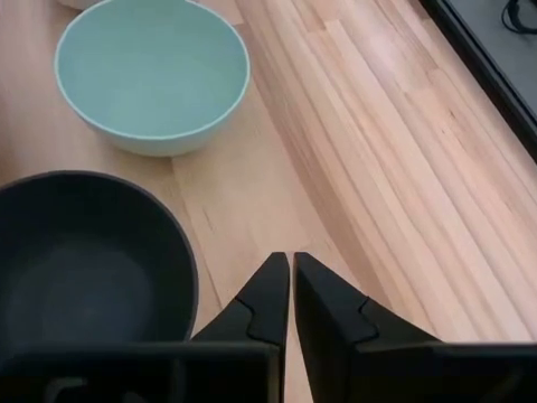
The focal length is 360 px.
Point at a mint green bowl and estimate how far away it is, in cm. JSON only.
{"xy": [152, 63], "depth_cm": 34.7}
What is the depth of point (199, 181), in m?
0.33
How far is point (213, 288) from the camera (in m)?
0.30
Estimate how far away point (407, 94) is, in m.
0.42
